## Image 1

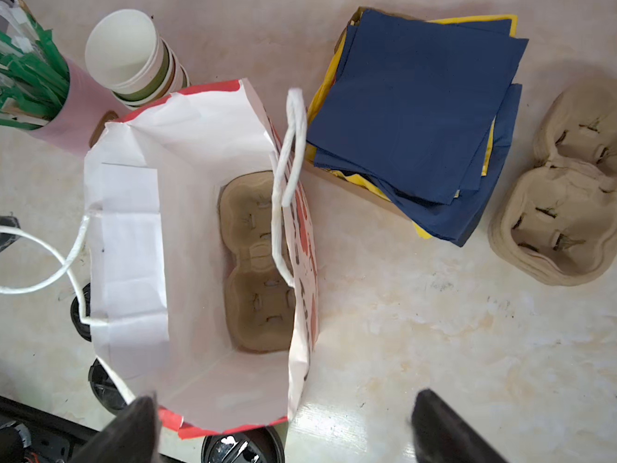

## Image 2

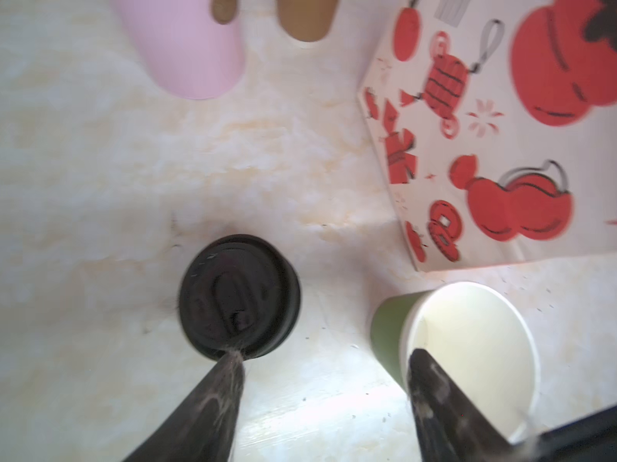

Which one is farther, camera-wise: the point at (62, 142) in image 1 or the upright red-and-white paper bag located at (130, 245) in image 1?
the point at (62, 142) in image 1
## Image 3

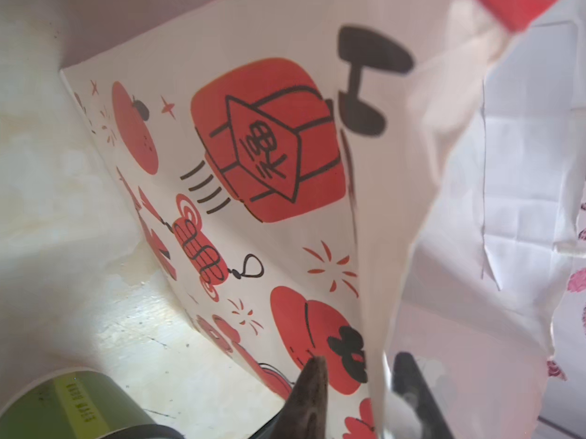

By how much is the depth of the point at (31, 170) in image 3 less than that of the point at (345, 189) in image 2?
5.5 centimeters
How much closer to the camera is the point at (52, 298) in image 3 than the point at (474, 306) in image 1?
17.0 centimeters
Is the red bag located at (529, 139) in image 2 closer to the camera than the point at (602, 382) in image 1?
yes
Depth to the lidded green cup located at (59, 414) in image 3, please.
around 20.5 centimeters
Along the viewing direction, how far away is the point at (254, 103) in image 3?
around 9.5 centimeters
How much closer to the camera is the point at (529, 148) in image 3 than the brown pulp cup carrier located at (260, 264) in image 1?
24.0 centimeters
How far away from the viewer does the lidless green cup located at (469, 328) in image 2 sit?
around 19.8 centimeters
